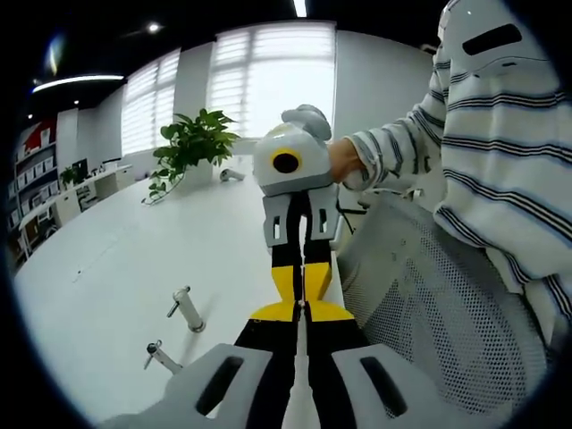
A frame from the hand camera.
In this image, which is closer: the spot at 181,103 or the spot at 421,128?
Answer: spot at 421,128
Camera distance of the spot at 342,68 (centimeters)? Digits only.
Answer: 177.2
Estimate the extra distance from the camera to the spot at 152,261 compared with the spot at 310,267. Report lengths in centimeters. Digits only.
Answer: 14.8
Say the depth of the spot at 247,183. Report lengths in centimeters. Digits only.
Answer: 83.6
